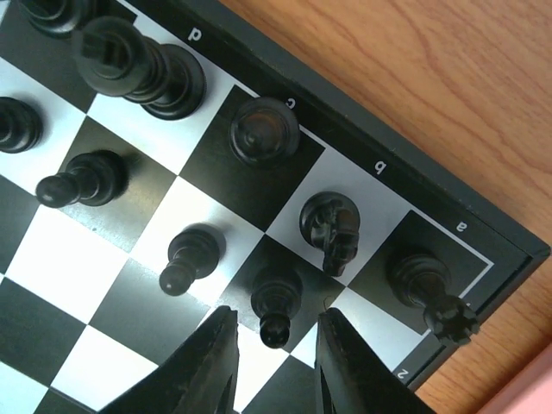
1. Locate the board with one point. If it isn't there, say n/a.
x=220, y=197
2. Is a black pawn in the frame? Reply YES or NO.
YES
